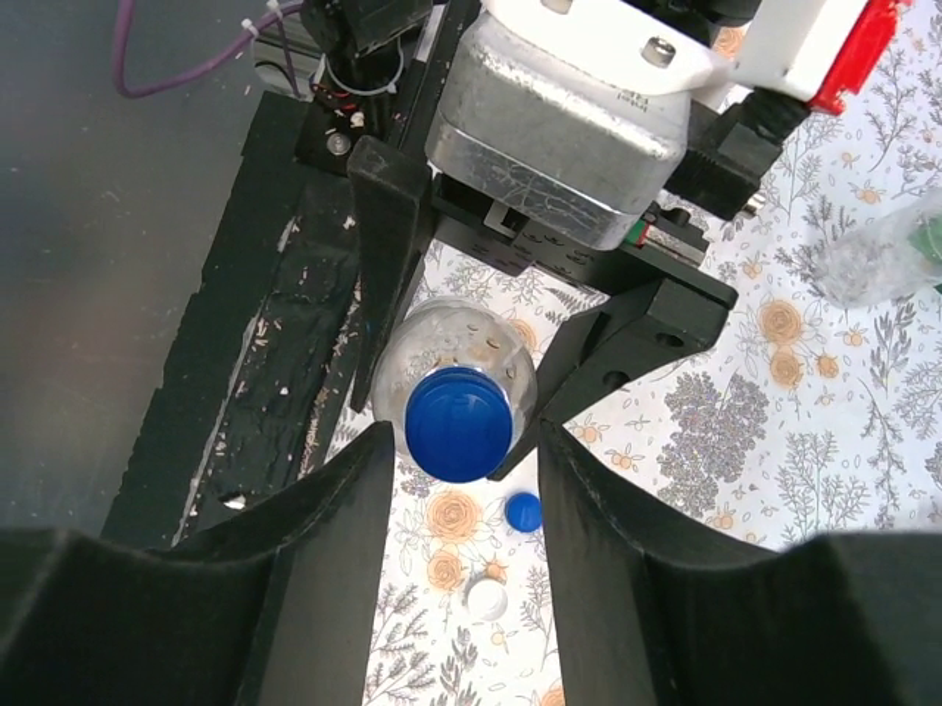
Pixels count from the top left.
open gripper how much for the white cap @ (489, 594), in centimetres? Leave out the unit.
3.1

